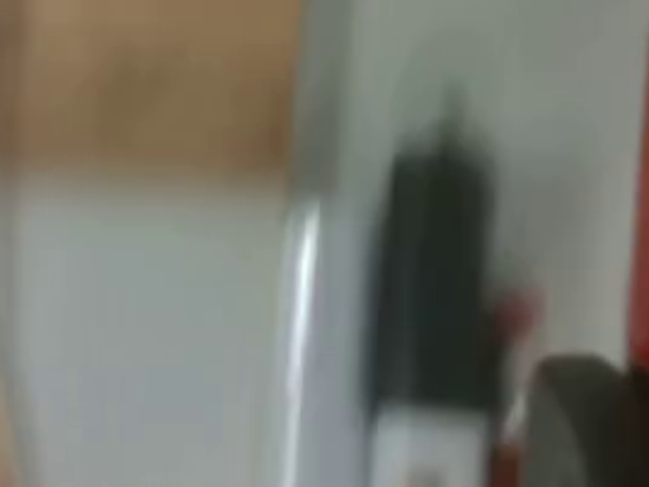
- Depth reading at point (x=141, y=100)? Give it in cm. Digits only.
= 25.5
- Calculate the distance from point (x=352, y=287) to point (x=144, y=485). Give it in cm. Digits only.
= 4.7
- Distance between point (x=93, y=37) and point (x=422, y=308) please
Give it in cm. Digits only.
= 8.0
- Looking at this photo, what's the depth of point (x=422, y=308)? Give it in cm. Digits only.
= 22.7
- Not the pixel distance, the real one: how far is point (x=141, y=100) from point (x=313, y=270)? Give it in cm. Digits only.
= 4.4
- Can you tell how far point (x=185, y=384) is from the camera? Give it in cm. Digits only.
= 24.6
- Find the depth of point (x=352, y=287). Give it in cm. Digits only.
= 24.3
